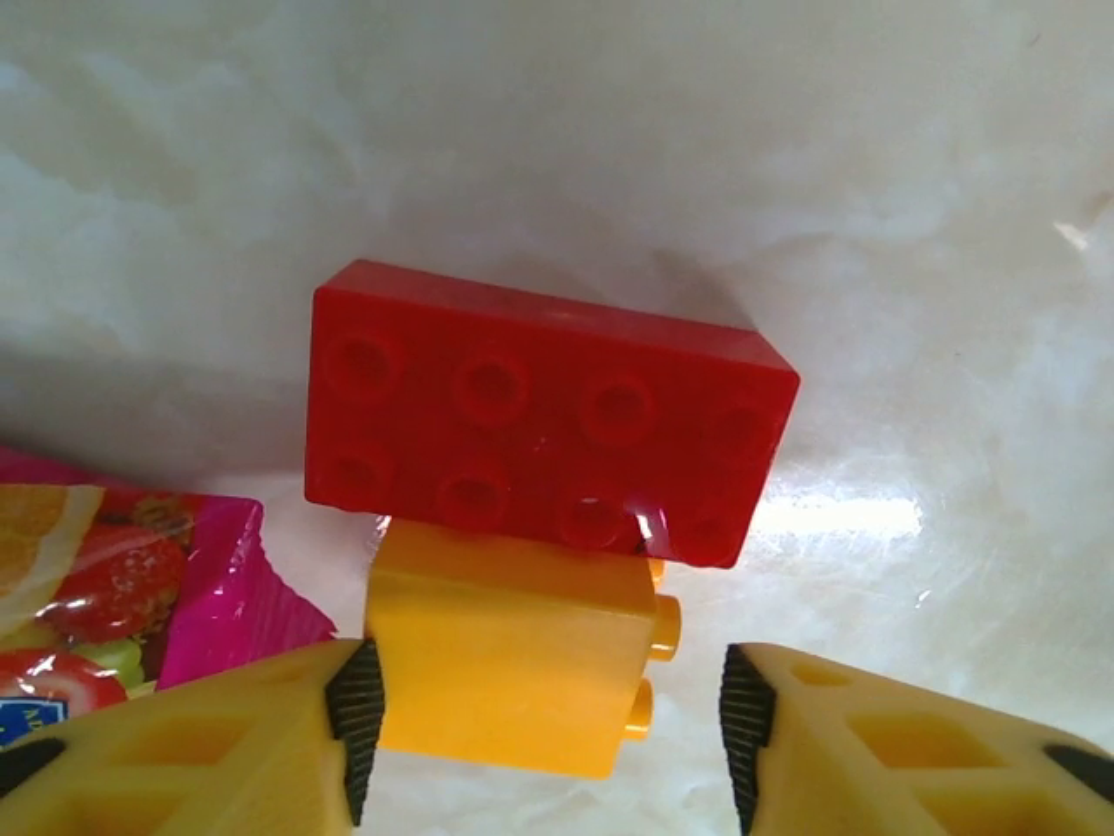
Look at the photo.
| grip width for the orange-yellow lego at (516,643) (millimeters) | 37 |
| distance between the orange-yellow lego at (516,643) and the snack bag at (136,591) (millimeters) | 54 |
